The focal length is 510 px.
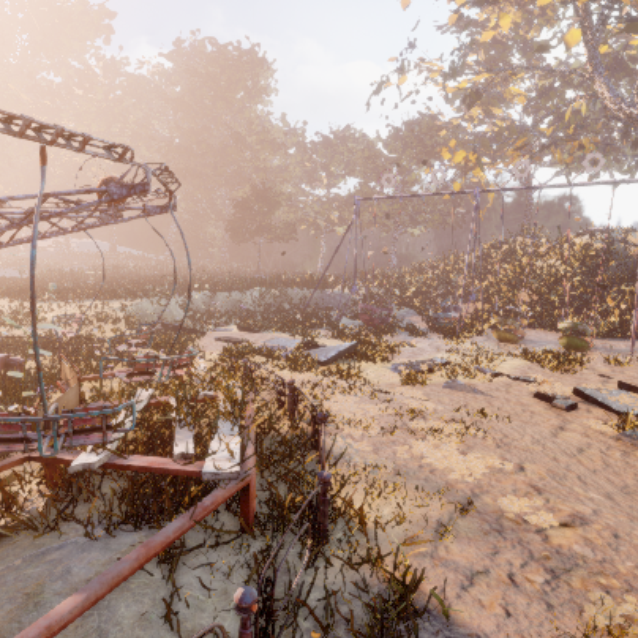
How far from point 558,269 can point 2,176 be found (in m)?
61.4

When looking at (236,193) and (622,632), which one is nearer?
(622,632)

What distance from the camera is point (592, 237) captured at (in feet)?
96.7

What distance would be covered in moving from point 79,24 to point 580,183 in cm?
7047

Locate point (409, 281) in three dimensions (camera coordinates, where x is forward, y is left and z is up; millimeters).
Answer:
(35146, -6216, 2606)

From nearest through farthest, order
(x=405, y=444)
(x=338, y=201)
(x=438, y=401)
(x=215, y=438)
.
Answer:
(x=215, y=438) < (x=405, y=444) < (x=438, y=401) < (x=338, y=201)

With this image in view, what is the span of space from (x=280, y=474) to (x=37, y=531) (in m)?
2.81

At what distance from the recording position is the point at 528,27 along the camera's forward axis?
4818 cm

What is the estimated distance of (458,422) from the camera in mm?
8994

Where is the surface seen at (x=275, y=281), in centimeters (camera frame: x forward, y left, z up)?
(3516, 309, 263)

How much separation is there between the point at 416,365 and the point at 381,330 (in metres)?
8.46

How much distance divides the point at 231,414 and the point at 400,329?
18.4 meters

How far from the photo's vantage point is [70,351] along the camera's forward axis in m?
14.4

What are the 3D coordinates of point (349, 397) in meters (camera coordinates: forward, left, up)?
(10.69, -0.63, -1.63)

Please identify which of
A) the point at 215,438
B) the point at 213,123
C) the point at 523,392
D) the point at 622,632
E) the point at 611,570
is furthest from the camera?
the point at 213,123

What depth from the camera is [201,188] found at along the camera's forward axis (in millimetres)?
67313

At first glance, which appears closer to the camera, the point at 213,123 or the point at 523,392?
the point at 523,392

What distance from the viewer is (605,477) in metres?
7.92

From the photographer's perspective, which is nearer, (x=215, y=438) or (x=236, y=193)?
(x=215, y=438)

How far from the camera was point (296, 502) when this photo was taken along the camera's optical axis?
6.06 meters

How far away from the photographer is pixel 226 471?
17.2ft

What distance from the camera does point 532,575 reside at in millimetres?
5074

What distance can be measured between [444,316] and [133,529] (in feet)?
63.8
